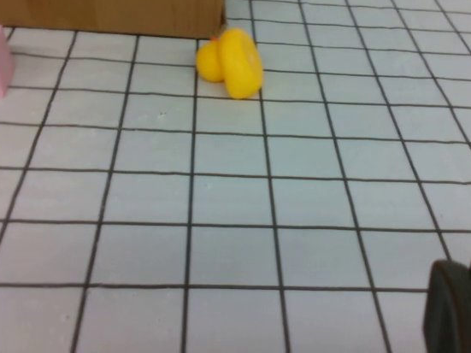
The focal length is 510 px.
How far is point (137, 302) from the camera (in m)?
0.244
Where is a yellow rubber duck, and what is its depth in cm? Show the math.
Position in the image: (228, 58)
Edges: (214, 38), (250, 96)
Span in pixels = √((250 - 214)² + (96 - 38)²) = 68 px
Actual span ≈ 4.8 cm
Depth = focal length · actual span / span in pixels = 510 · 4.8 / 68 = 36.0 cm
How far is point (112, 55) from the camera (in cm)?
38.7
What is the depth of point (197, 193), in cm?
29.8
